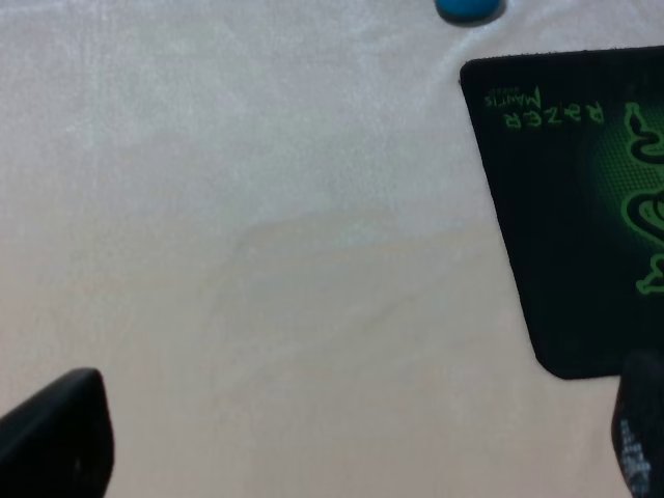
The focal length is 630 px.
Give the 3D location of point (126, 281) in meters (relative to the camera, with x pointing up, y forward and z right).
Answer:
(-0.022, 0.387, -0.126)

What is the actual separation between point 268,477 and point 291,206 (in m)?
0.17

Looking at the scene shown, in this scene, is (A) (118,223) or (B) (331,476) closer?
(B) (331,476)

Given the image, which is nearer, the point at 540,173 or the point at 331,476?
the point at 331,476

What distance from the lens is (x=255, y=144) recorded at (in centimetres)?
44.2

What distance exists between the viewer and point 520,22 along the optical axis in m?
0.51

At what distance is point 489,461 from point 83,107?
1.175 feet

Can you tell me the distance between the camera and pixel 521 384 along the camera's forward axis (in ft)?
1.18

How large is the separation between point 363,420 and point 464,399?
0.190 feet

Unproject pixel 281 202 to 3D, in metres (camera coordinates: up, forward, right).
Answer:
(0.029, 0.418, -0.034)

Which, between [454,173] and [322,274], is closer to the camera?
[322,274]

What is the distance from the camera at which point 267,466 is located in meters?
0.34

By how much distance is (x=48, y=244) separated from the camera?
1.311 feet

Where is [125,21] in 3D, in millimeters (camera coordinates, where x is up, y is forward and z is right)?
(177, 503, -164)

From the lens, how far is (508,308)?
382mm

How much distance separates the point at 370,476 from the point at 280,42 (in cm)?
32.8

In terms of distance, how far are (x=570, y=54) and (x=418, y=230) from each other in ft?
0.67

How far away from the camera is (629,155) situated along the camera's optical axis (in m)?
0.44

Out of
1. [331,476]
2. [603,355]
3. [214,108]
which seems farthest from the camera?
[214,108]

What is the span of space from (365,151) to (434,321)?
13.3cm

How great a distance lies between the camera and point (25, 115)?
45.2cm

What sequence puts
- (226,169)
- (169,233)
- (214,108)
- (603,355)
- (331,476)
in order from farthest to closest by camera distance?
(214,108), (226,169), (169,233), (603,355), (331,476)

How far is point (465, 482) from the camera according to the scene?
0.33 metres
